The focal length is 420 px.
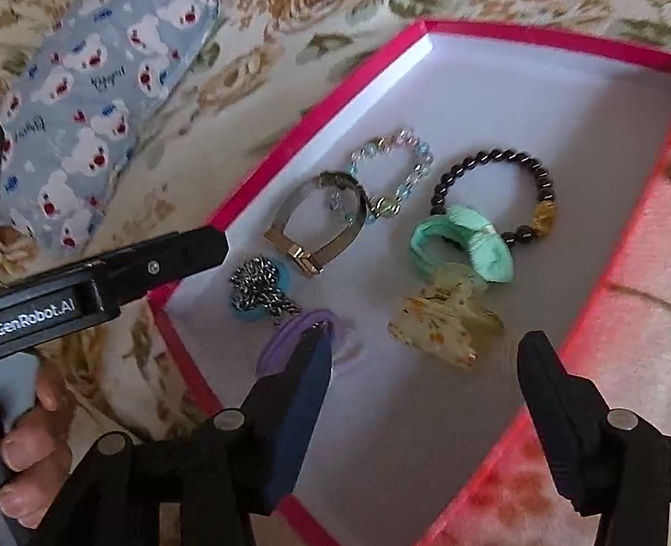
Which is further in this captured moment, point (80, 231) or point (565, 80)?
point (80, 231)

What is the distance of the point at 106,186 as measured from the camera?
56.0 cm

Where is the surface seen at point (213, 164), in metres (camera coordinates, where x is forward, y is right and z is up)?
(0.391, -0.122, 0.101)

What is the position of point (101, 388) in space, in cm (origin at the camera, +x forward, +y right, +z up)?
(32.3, -20.9, -10.3)

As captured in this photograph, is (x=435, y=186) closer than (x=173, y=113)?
Yes

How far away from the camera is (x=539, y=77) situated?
0.222 metres

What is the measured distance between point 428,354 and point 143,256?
12.3 centimetres

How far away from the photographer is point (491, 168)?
8.16 inches

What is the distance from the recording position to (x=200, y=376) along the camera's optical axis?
21.3cm

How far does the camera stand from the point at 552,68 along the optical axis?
0.220 meters

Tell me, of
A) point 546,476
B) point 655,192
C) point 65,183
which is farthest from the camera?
point 65,183

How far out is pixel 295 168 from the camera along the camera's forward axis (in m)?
0.280

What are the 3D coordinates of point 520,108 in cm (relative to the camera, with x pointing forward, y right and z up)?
(21.9, 10.7, 9.7)

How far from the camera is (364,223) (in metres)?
0.230

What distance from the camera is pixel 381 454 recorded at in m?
0.159

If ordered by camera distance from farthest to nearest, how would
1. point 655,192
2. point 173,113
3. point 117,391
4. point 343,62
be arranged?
point 173,113 > point 343,62 > point 117,391 > point 655,192

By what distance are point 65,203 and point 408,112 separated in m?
0.505

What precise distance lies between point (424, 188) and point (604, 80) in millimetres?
130

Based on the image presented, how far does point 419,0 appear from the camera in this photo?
14.42 inches

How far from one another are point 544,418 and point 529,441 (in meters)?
0.061

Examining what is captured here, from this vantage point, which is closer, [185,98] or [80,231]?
[80,231]

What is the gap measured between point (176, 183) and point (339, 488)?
36.3cm

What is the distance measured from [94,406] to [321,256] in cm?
27.3
